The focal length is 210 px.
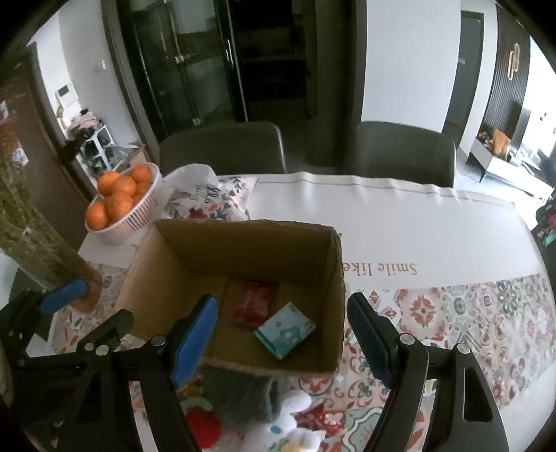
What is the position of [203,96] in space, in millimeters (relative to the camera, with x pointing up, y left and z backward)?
(953, 520, -1124)

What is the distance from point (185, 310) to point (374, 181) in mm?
497

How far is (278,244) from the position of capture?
0.246 metres

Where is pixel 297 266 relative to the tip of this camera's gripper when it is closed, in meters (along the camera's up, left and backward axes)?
(0.001, -0.020, -0.150)

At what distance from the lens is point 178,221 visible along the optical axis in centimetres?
24.2

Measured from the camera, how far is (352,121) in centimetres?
109.9

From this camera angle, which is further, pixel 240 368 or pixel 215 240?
pixel 215 240

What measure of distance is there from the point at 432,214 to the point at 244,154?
482mm

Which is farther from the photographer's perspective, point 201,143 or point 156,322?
point 201,143

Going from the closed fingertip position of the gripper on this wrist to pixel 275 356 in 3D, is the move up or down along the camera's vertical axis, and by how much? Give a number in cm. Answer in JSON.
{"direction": "down", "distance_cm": 12.8}

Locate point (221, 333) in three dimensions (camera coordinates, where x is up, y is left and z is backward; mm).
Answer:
(-142, 89, -292)

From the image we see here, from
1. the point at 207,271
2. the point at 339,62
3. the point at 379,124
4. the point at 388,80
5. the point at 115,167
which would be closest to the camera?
the point at 207,271

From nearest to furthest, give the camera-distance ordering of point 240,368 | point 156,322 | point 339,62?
point 240,368, point 156,322, point 339,62

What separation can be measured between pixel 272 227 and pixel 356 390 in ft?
0.836

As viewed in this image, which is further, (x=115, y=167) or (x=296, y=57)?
(x=115, y=167)

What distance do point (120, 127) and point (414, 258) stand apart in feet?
6.319

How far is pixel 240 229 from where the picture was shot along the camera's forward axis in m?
0.233

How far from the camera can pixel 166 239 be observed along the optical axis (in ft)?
0.893

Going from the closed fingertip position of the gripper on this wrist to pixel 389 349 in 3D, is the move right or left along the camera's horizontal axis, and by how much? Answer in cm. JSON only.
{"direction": "right", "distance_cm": 4.1}

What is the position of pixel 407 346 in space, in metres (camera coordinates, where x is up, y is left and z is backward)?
(-0.042, -0.050, -0.067)

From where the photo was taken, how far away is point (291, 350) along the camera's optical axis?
27.1 cm

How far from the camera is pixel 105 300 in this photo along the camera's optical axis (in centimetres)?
34.0

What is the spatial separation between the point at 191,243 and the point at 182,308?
0.126m

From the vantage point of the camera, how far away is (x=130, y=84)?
91.1 cm

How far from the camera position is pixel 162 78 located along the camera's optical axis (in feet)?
3.231

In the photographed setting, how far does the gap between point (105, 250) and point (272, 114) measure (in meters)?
1.370

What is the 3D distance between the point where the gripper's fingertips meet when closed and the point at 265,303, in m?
0.184
